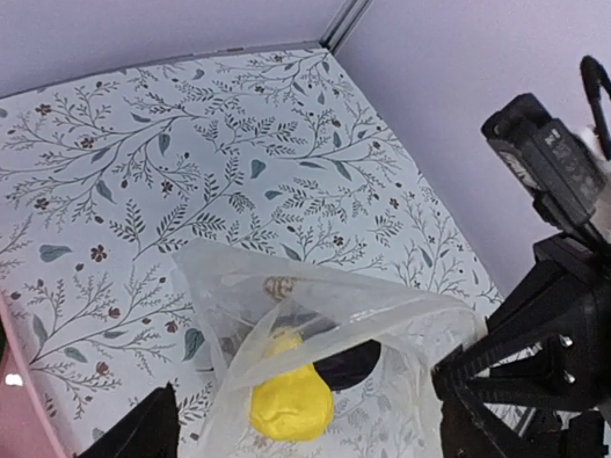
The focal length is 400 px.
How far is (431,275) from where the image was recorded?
0.53m

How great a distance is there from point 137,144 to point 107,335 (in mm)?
216

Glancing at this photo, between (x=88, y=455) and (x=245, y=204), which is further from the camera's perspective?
(x=245, y=204)

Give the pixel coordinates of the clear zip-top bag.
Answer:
(325, 320)

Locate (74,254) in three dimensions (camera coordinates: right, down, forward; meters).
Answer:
(-0.220, 0.026, 0.334)

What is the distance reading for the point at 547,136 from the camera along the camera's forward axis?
4.74 inches

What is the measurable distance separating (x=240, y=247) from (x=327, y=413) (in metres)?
0.21

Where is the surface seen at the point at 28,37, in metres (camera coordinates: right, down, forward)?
(-0.311, -0.209, 0.330)

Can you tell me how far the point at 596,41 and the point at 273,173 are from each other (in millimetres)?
482

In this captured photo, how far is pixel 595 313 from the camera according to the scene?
12.6 centimetres

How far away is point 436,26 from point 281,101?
289 millimetres

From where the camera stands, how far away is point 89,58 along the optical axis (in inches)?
16.54

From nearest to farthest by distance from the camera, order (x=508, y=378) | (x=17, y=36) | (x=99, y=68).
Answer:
(x=508, y=378)
(x=17, y=36)
(x=99, y=68)

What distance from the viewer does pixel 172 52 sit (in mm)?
511

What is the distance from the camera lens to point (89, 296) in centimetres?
32.5

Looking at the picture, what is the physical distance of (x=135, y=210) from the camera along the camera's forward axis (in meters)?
0.38

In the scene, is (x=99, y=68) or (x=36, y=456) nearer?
(x=36, y=456)

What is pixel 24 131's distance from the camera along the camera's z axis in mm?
354
